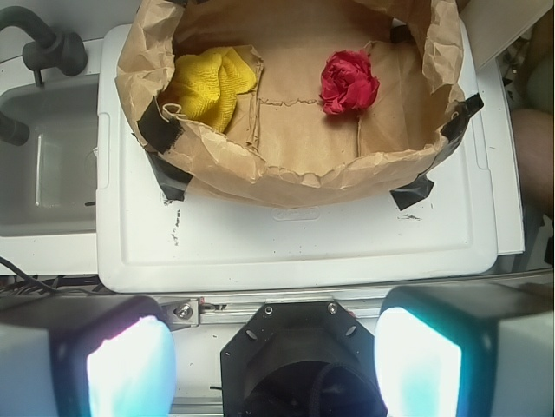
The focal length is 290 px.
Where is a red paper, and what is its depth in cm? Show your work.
Pixel: (349, 83)
Edges: (321, 86), (373, 76)
Size in pixels = sqrt((373 - 321)^2 + (86 - 76)^2) = 53 px
Real size: about 4.9 cm
Depth = focal length * real size / size in pixels = 290 * 4.9 / 53 = 26.8 cm
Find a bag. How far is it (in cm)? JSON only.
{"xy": [286, 173], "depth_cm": 16.4}
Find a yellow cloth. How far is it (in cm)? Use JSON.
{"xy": [211, 85], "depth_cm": 25.5}
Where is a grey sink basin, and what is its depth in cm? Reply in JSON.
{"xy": [43, 166], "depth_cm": 32.5}
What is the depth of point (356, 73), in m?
0.246
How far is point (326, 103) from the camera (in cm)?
27.5
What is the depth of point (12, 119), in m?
0.329
